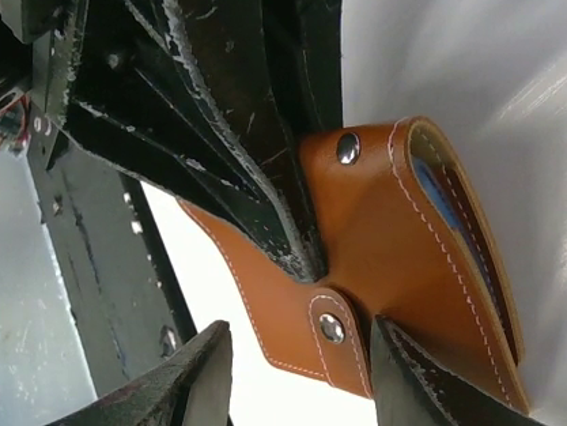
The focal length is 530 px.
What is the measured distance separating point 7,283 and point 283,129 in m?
0.47

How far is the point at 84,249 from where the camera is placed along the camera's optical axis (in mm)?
341

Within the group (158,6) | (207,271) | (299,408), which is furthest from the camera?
(207,271)

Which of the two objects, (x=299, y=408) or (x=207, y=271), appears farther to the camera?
(x=207, y=271)

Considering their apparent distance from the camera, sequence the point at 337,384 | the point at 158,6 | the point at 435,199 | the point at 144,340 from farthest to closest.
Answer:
1. the point at 144,340
2. the point at 337,384
3. the point at 435,199
4. the point at 158,6

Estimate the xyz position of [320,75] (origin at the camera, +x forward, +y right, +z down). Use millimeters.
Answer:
(118, 8, -30)

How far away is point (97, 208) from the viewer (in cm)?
32.5

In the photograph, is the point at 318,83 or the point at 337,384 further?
the point at 337,384

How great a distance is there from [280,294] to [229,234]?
2.5cm

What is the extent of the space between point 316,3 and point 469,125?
0.06m

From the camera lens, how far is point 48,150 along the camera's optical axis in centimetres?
37.3

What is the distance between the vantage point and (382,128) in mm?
107

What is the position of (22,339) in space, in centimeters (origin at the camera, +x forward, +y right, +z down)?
(46.9, -22.8, 11.1)

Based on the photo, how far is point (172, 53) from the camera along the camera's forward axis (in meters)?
0.09

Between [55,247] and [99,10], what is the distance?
323 mm

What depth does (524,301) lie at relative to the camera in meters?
0.12

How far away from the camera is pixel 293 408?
19.7 centimetres

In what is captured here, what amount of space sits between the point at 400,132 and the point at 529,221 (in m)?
0.05

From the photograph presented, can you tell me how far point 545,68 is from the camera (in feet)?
0.40

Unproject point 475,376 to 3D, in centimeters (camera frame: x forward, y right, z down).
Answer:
(12.7, 4.8, 4.1)

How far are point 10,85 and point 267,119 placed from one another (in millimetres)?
59

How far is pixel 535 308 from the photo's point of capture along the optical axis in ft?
0.40

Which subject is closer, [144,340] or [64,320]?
[144,340]
